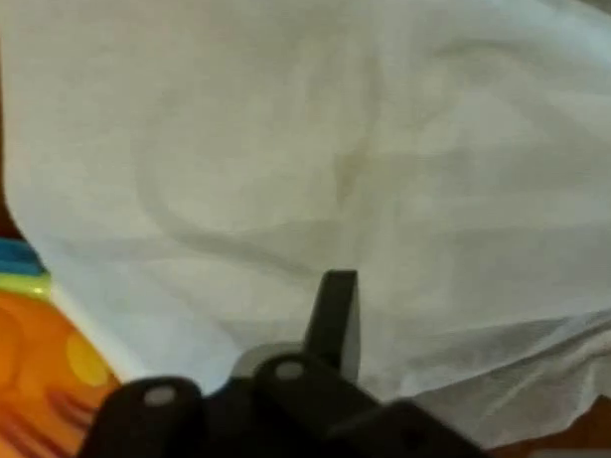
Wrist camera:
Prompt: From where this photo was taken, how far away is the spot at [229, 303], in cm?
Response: 19.1 centimeters

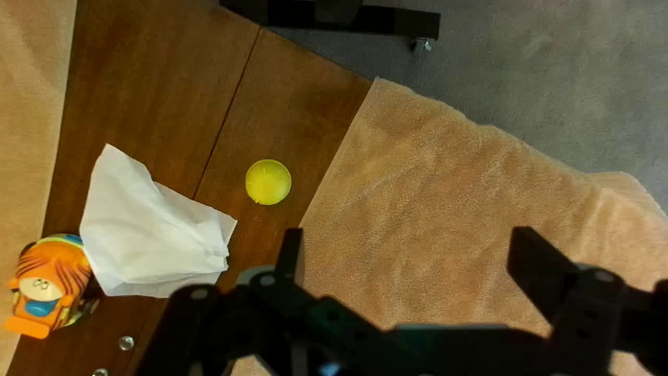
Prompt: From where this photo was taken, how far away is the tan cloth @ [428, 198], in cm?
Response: 52.1 centimeters

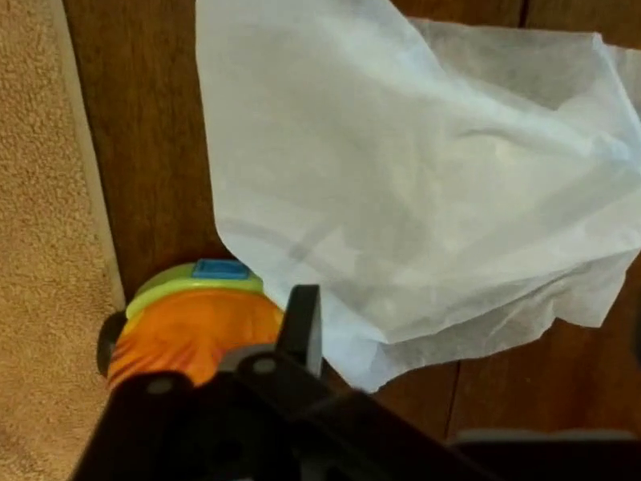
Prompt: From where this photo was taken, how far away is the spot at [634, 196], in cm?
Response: 21.5 centimeters

